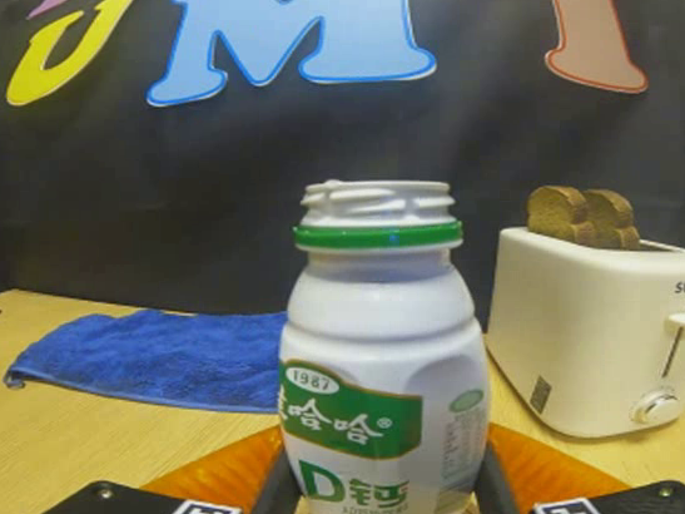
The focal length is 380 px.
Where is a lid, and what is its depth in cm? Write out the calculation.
Location: (367, 212)
Opposite edges: (306, 214), (448, 214)
Apparent size = 448 - 306 = 142 px
True size ≈ 3.4 cm
Depth = focal length · true size / apparent size = 380 · 3.4 / 142 = 9.1 cm
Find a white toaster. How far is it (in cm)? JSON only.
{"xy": [606, 316], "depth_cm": 18.2}
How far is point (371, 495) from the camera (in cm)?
9.4
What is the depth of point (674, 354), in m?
0.17
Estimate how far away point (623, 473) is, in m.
0.15
